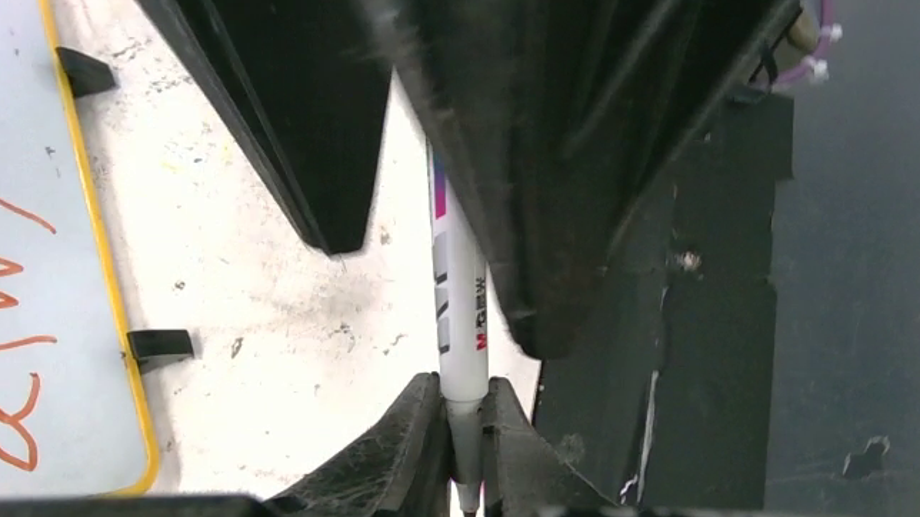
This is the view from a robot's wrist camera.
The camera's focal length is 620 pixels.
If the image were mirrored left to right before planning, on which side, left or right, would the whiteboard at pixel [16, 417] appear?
right
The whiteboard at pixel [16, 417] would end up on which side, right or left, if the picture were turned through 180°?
right
